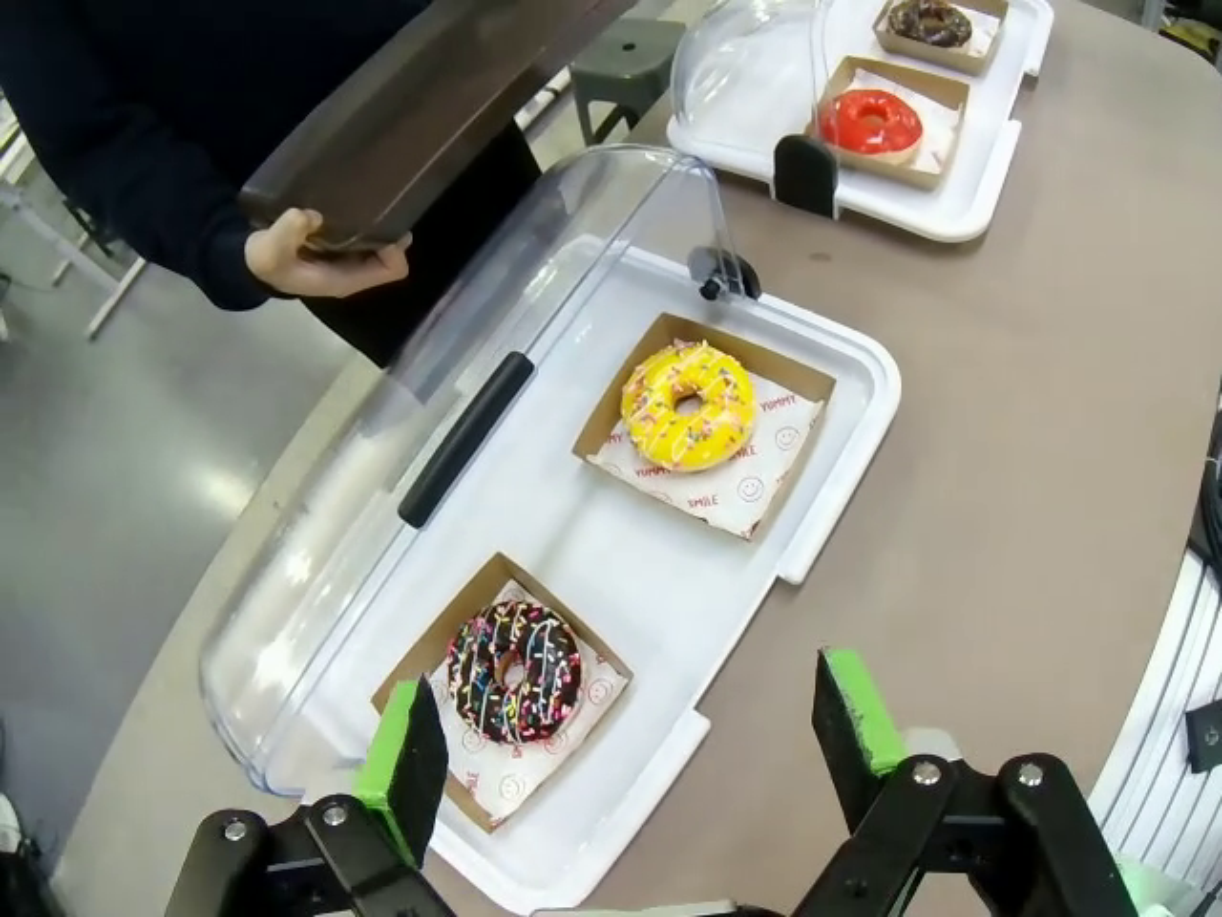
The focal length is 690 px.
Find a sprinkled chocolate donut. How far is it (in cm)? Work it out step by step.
Pixel: (510, 631)
Edges: (513, 602), (513, 742)
Size in pixels = 742 − 602 = 140 px
True size ≈ 9.0 cm
Depth = focal length × true size / size in pixels = 690 × 9.0 / 140 = 44.4 cm
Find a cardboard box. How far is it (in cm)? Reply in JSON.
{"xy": [951, 58], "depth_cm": 54.8}
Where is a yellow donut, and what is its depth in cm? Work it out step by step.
Pixel: (676, 440)
Edges: (630, 436), (748, 377)
Size in pixels = √((748 − 630)² + (436 − 377)²) = 132 px
True size ≈ 9.0 cm
Depth = focal length × true size / size in pixels = 690 × 9.0 / 132 = 47.0 cm
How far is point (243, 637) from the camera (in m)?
0.327
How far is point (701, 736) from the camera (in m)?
0.398
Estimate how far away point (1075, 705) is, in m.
0.358
